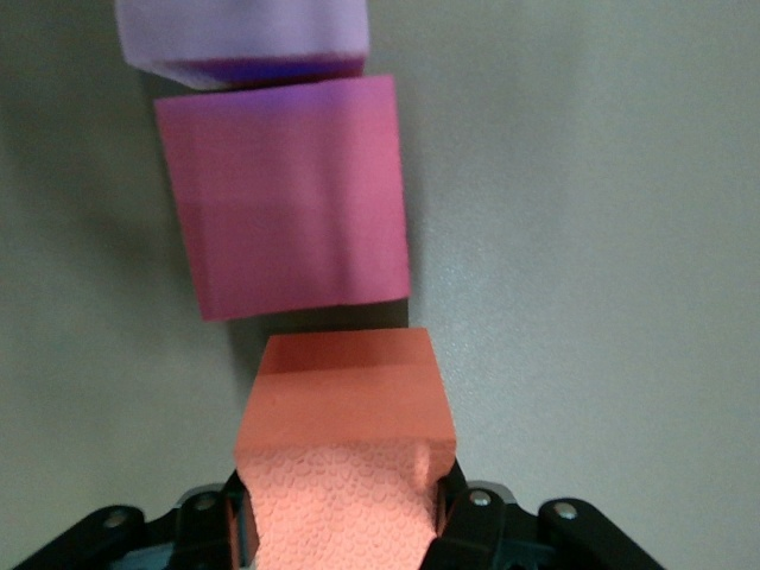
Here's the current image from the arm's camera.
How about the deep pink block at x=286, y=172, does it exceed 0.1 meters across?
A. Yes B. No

B

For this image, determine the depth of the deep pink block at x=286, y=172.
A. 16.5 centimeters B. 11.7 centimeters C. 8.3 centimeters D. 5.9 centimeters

B

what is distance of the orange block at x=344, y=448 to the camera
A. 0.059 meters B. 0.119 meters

B

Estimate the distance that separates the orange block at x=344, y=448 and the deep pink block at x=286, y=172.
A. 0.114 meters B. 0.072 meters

B

